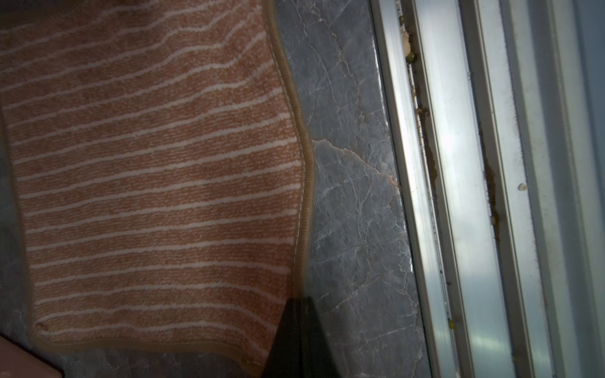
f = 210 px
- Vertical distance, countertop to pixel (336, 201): 0.0 cm
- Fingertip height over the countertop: 4.0 cm
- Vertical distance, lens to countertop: 13.1 cm
